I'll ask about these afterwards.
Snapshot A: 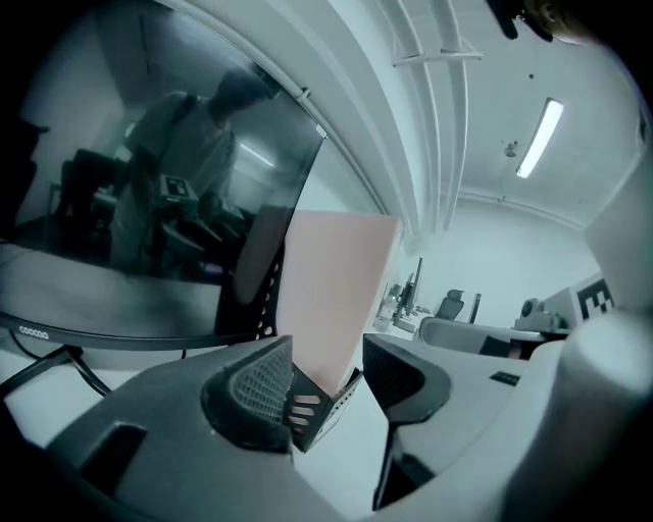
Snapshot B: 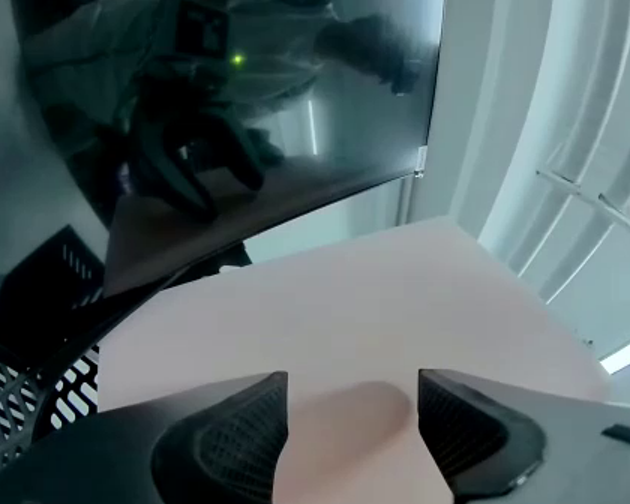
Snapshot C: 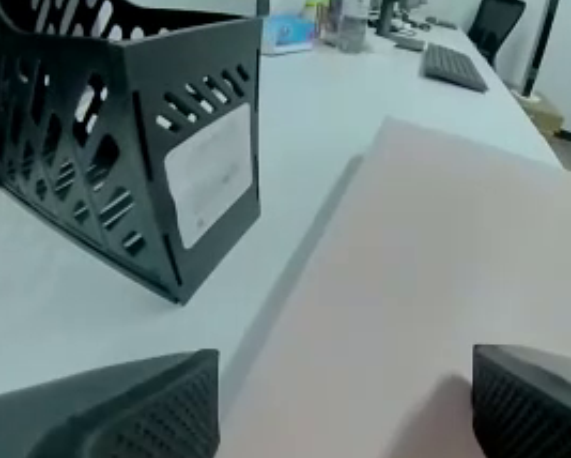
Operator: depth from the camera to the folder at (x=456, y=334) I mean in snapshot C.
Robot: around 100 mm
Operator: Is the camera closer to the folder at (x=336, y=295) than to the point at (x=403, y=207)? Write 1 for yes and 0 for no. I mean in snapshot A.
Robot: 1
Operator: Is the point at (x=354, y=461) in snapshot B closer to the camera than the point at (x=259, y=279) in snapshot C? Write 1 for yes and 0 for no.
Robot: 1
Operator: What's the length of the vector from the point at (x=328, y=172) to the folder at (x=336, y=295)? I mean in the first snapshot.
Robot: around 874 mm
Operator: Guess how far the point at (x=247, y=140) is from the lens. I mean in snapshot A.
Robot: around 133 mm
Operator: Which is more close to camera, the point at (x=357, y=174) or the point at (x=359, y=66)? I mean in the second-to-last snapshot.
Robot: the point at (x=359, y=66)
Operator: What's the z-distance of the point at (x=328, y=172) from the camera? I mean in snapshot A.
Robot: around 838 mm
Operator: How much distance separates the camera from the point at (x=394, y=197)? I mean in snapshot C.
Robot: around 137 mm
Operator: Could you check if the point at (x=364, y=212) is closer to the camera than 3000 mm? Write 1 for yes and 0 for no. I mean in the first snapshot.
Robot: 1
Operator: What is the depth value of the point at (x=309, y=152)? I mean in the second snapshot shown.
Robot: around 126 mm
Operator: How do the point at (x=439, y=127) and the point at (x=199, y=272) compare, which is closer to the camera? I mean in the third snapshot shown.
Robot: the point at (x=199, y=272)
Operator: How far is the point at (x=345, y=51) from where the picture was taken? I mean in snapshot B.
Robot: around 96 mm
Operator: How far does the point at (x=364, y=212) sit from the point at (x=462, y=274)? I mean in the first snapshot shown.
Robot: around 2204 mm
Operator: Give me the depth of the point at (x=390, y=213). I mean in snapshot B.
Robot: around 935 mm
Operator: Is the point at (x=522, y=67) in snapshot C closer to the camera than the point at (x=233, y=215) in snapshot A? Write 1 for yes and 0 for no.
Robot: 0
